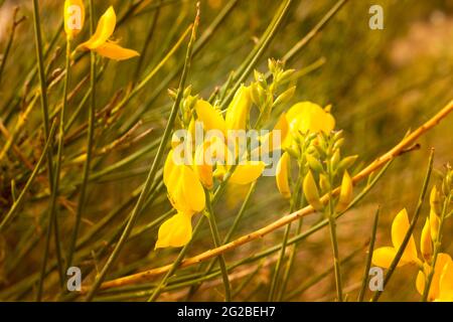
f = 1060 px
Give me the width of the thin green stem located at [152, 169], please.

2 mm

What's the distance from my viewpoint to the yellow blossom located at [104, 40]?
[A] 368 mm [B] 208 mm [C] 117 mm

A

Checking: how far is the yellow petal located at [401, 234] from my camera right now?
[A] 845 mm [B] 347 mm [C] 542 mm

B

